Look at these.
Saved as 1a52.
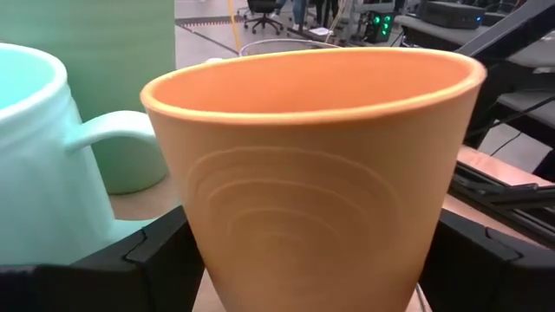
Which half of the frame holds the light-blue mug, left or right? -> left
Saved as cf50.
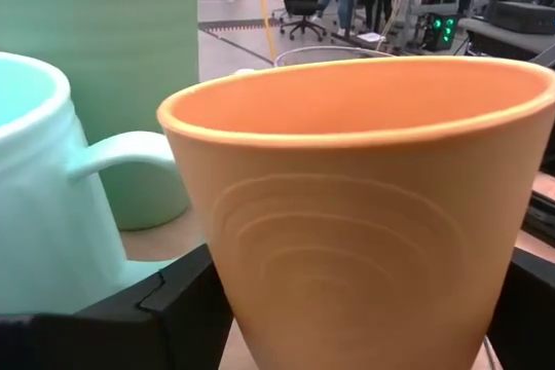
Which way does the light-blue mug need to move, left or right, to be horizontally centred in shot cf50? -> right
